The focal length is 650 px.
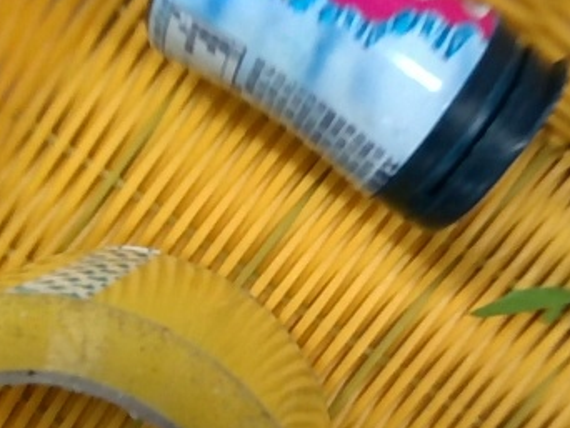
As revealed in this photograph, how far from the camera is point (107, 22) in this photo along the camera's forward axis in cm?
17.7

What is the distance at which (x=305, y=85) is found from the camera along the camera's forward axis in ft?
0.427

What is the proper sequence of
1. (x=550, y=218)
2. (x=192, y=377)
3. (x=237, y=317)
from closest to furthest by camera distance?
1. (x=192, y=377)
2. (x=237, y=317)
3. (x=550, y=218)

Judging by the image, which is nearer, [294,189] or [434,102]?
[434,102]

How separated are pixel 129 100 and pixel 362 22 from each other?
78 mm

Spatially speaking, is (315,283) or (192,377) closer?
(192,377)

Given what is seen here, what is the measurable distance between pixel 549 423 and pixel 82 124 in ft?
0.516

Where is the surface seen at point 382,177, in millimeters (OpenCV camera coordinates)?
(21, -8, 135)

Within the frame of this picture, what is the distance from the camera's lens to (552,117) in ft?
0.535

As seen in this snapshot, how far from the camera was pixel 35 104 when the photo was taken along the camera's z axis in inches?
7.10

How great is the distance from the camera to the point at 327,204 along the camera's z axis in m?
0.179

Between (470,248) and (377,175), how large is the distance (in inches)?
2.13

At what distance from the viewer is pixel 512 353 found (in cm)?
17.7

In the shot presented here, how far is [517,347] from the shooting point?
0.177 meters

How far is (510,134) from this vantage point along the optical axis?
12.7 cm

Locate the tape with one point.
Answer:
(54, 418)

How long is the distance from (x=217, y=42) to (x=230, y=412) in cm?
7.2

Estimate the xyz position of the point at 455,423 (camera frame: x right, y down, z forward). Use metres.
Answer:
(0.050, 0.061, 0.182)
